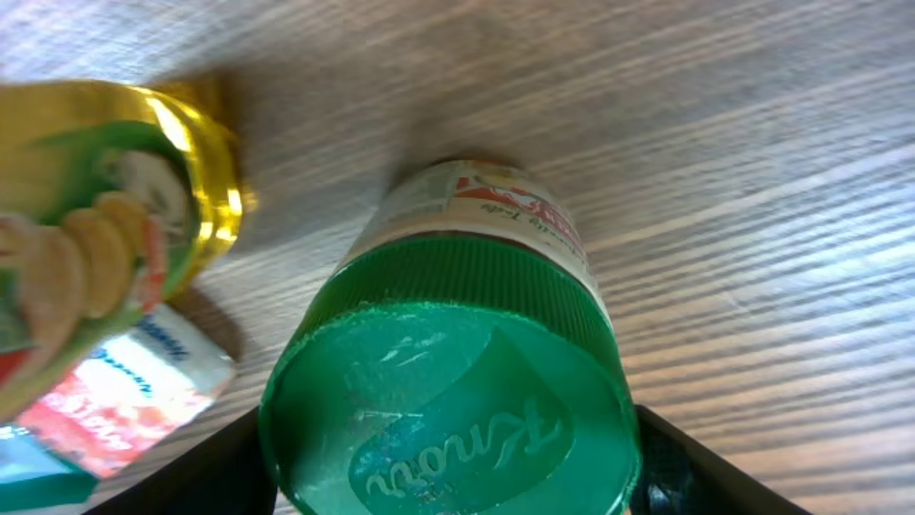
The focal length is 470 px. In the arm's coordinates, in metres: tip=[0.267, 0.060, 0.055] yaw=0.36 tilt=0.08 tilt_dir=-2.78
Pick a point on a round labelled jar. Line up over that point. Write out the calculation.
Round labelled jar: pixel (446, 408)
Where the gripper would land: (452, 426)
Gap right in the image ~ 0.000 m
Gap up in the image ~ 0.018 m
Image right, in the arm's axes = (cos(yaw), sin(yaw)) = (cos(0.36), sin(0.36)) = (0.936, 0.352)
Image up, in the arm's axes = (-sin(yaw), cos(yaw)) = (-0.352, 0.936)
Move = gap right * image right + gap up * image up = 0.000 * (0.936, 0.352) + 0.018 * (-0.352, 0.936) = (-0.006, 0.017) m
Target = tip + move = (0.267, 0.060) + (-0.006, 0.017) = (0.261, 0.077) m
Length of the move = sqrt((-0.006)**2 + 0.017**2) = 0.018 m
Lined up to begin with (within 0.02 m)? 0.018 < 0.02, so yes
